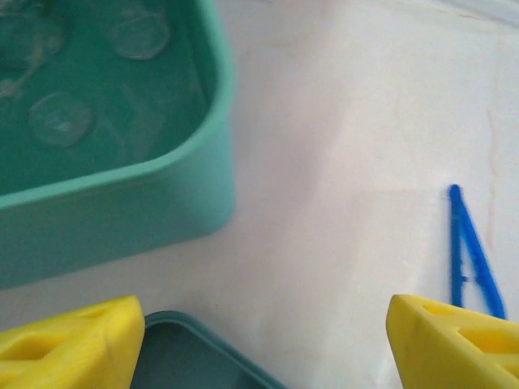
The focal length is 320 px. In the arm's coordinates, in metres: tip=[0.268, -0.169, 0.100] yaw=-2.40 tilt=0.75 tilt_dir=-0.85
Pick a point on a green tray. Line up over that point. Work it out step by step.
Green tray: pixel (143, 185)
Where the gripper would land: (261, 304)
Offset right in the image ≈ -0.029 m
Offset up in the image ≈ 0.029 m
Image right, in the arm's axes = (cos(yaw), sin(yaw)) = (cos(-2.40), sin(-2.40)) = (-0.737, -0.675)
Image up, in the arm's axes = (-sin(yaw), cos(yaw)) = (0.675, -0.737)
Move = offset right × image right + offset up × image up = -0.029 × (-0.737, -0.675) + 0.029 × (0.675, -0.737) = (0.041, -0.002) m
New position = tip + move = (0.268, -0.169) + (0.041, -0.002) = (0.309, -0.171) m
Distance to move = √(0.041² + (-0.002)²) = 0.041 m
Lined up before the move (within 0.02 m)? 0.041 ≥ 0.02, so no
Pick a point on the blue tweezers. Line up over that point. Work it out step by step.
Blue tweezers: pixel (462, 226)
Where the gripper would land: (261, 304)
Offset right in the image ≈ 0.121 m
Offset up in the image ≈ 0.044 m
Image right, in the arm's axes = (cos(yaw), sin(yaw)) = (cos(-2.40), sin(-2.40)) = (-0.737, -0.675)
Image up, in the arm's axes = (-sin(yaw), cos(yaw)) = (0.675, -0.737)
Move = offset right × image right + offset up × image up = 0.121 × (-0.737, -0.675) + 0.044 × (0.675, -0.737) = (-0.059, -0.114) m
New position = tip + move = (0.268, -0.169) + (-0.059, -0.114) = (0.209, -0.283) m
Distance to move = √((-0.059)² + (-0.114)²) = 0.128 m
Lined up before the move (within 0.02 m)? 0.128 ≥ 0.02, so no
